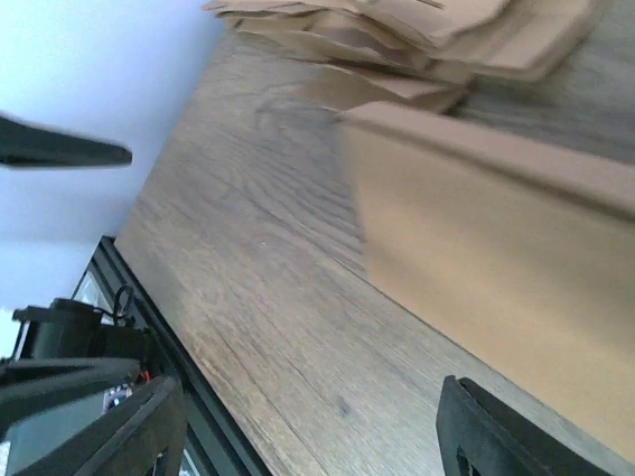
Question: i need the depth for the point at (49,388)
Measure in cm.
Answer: The point at (49,388) lies at roughly 15.5 centimetres from the camera.

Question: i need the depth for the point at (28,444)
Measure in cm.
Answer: The point at (28,444) lies at roughly 69.7 centimetres from the camera.

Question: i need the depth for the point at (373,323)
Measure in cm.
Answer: The point at (373,323) lies at roughly 34.2 centimetres from the camera.

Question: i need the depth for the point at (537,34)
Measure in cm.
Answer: The point at (537,34) lies at roughly 31.0 centimetres from the camera.

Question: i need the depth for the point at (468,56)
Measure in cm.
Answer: The point at (468,56) lies at roughly 33.2 centimetres from the camera.

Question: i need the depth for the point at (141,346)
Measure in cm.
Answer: The point at (141,346) lies at roughly 51.0 centimetres from the camera.

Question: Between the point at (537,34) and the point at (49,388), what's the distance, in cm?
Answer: The distance separating the point at (537,34) and the point at (49,388) is roughly 35.6 centimetres.

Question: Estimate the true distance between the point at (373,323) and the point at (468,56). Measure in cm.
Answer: Between the point at (373,323) and the point at (468,56), the distance is 21.5 centimetres.

